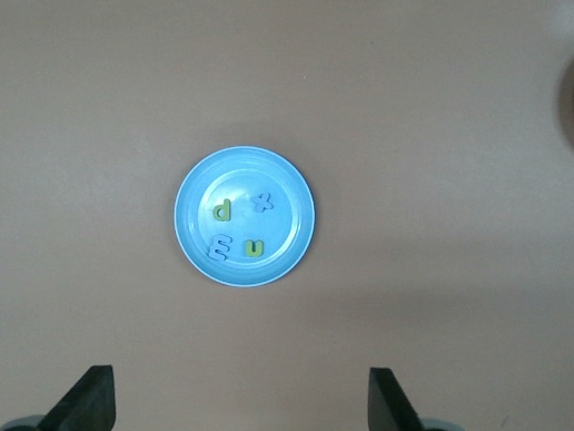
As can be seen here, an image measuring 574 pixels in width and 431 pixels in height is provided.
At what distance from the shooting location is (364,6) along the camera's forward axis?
642 millimetres

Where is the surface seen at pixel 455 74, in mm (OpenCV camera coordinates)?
(248, -208, 650)

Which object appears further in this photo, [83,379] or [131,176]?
[131,176]

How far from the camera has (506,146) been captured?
2.150 ft

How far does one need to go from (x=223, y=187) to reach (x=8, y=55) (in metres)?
0.37

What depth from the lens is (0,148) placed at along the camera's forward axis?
2.032ft

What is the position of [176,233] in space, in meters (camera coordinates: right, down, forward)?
(-0.165, 0.027, 0.634)

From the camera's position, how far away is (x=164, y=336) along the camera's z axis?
2.084 feet

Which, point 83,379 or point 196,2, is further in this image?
point 196,2

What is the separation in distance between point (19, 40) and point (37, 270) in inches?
13.34

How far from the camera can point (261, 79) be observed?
0.64 meters

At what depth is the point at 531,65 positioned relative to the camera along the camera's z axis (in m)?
0.66

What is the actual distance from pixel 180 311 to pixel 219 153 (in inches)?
9.50

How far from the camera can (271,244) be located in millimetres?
634

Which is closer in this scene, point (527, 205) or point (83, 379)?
point (83, 379)

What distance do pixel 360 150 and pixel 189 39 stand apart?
11.79 inches

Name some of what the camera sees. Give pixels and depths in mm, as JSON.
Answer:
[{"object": "blue plate", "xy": [243, 173], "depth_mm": 631}]

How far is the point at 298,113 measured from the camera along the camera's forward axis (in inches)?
25.19
